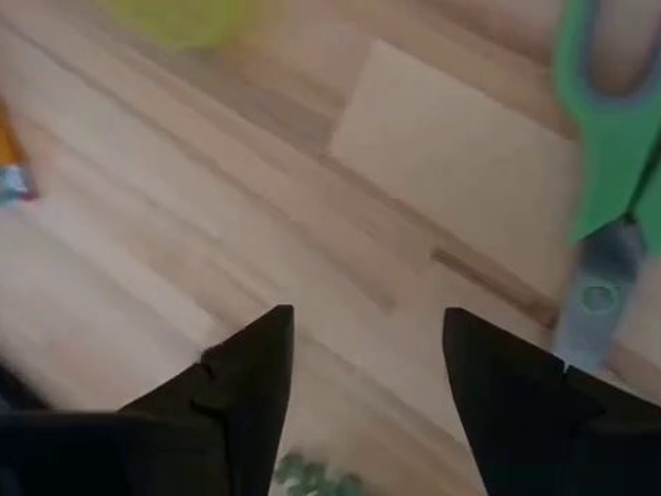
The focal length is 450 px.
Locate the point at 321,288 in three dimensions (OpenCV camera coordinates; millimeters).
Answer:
(-4, 16, 179)

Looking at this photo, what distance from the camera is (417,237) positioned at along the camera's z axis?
0.156m

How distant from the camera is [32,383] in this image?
1.015ft

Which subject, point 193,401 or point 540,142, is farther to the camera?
point 540,142

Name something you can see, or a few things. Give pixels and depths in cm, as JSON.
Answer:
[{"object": "wooden table", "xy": [170, 262], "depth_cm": 21.4}, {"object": "green-handled scissors", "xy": [643, 153], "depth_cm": 11.4}]

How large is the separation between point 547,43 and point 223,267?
0.148 metres

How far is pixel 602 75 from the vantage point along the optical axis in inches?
4.73

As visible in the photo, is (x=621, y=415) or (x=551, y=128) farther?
(x=551, y=128)

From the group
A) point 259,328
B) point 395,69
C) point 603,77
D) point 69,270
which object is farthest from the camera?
point 69,270

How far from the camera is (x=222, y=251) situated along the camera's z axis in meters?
0.197

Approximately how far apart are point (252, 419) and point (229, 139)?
0.132m

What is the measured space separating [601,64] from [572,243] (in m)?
0.051

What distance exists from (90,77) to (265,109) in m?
0.095

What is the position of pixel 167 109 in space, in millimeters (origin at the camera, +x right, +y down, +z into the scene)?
(-69, -58, 188)

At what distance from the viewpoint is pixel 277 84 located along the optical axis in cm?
16.3

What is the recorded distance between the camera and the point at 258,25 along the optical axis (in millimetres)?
160

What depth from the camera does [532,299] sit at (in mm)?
144

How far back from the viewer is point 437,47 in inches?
5.38
